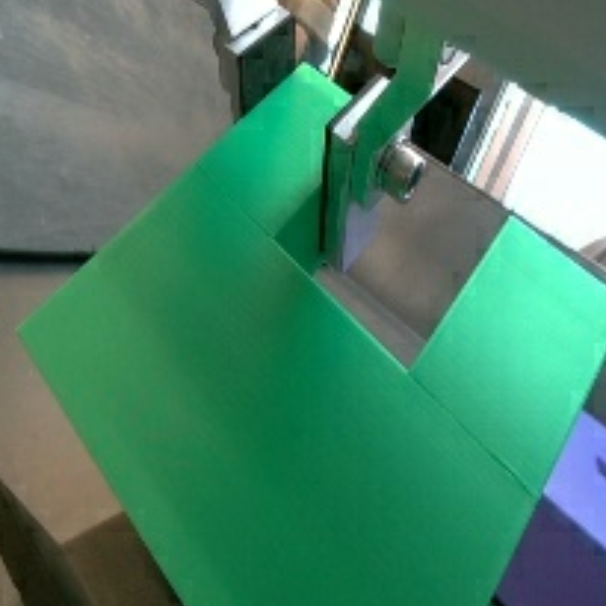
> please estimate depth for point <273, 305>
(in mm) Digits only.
106
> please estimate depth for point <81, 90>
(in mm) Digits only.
303
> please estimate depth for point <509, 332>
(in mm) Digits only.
103
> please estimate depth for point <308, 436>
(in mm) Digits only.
93
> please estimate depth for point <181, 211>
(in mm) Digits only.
117
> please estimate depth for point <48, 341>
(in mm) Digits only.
101
